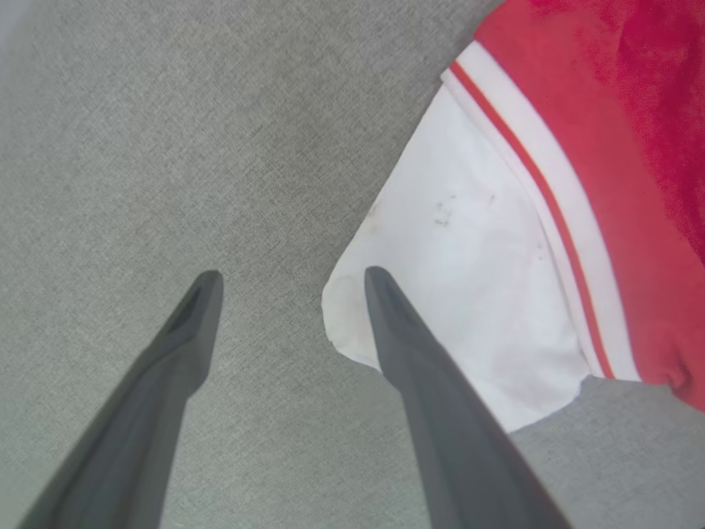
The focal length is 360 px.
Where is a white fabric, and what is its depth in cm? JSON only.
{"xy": [451, 232], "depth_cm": 16.1}
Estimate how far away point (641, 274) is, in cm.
15.2
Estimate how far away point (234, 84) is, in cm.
16.8
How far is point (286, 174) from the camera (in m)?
0.17
